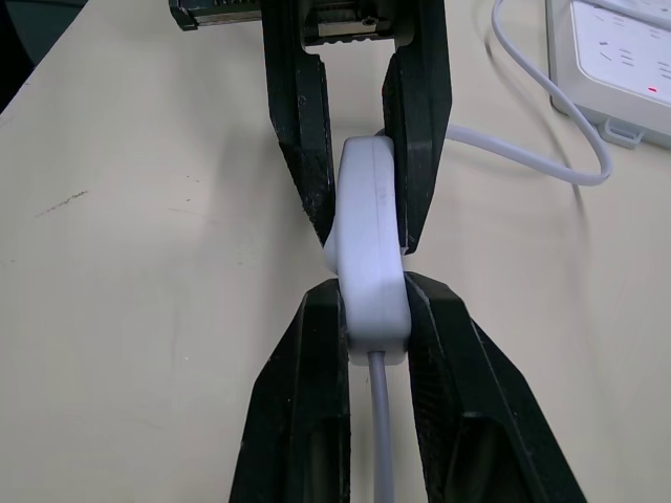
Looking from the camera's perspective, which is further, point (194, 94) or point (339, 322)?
point (194, 94)

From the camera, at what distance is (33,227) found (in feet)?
0.501

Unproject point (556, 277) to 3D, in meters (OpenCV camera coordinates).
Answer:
(0.103, 0.011, 0.187)

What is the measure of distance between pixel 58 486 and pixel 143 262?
7.3cm

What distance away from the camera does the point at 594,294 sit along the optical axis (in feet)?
0.614

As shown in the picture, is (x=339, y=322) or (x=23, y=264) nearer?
(x=339, y=322)

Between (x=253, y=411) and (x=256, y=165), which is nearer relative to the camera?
(x=253, y=411)

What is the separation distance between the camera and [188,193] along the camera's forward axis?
171 mm

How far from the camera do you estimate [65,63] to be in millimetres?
193

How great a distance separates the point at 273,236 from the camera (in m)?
0.169

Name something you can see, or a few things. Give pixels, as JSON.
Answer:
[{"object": "cord", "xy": [380, 441]}]

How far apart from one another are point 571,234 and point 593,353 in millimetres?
59

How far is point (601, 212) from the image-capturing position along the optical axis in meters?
0.212

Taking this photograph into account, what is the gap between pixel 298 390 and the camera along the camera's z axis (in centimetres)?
6.4

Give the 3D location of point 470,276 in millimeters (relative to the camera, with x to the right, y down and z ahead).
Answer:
(60, 10, 176)

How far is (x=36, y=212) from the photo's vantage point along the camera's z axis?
156 mm

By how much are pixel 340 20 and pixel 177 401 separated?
0.130m

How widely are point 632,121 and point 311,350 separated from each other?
0.265 meters
